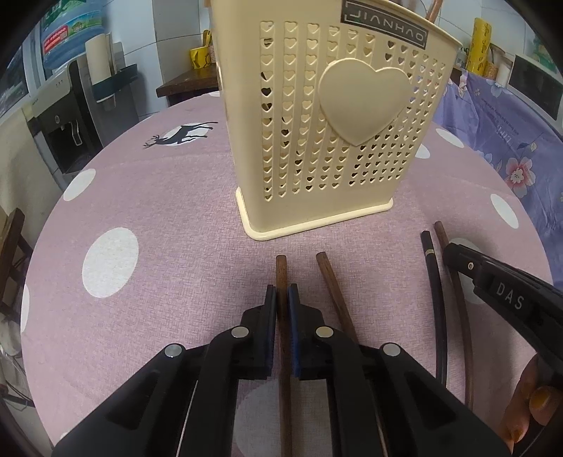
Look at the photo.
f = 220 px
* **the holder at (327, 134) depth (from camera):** 9.9 cm
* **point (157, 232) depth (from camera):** 15.9 cm
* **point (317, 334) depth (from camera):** 7.6 cm
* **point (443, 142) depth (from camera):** 28.7 cm
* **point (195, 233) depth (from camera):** 15.9 cm
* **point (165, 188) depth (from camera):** 19.1 cm
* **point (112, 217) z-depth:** 16.9 cm
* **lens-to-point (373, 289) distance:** 13.4 cm
